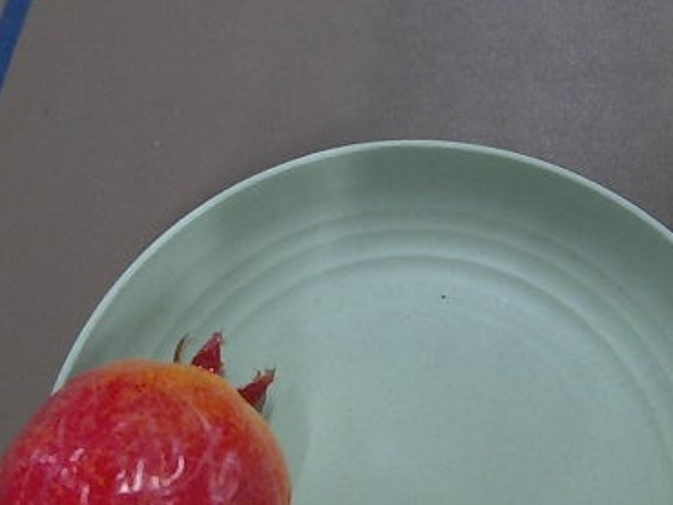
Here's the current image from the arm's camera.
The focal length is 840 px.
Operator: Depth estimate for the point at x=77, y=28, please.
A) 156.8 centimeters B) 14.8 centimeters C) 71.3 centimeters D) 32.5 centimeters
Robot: D
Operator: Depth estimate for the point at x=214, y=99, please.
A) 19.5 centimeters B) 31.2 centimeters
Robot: B
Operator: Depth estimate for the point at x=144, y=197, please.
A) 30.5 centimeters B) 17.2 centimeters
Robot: A
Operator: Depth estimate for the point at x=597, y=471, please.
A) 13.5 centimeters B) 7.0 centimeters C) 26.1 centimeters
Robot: C
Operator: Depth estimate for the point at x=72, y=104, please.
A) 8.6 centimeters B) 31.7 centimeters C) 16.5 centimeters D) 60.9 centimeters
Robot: B
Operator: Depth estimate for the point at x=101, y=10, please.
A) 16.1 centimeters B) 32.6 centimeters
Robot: B
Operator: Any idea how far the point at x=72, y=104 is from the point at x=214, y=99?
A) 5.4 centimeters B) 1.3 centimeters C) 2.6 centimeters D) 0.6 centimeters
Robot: A
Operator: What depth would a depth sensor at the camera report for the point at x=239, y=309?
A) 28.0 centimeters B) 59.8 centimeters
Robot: A
